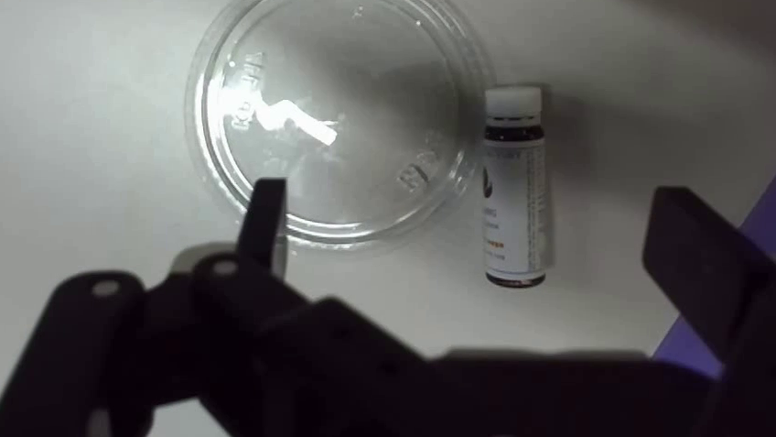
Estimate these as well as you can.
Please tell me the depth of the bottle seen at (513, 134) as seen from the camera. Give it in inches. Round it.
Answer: The camera is 11 in from the bottle seen at (513, 134).
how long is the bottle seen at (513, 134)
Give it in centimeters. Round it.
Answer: Around 8 cm long.
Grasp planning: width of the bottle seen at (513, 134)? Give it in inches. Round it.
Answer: Roughly 1 in.
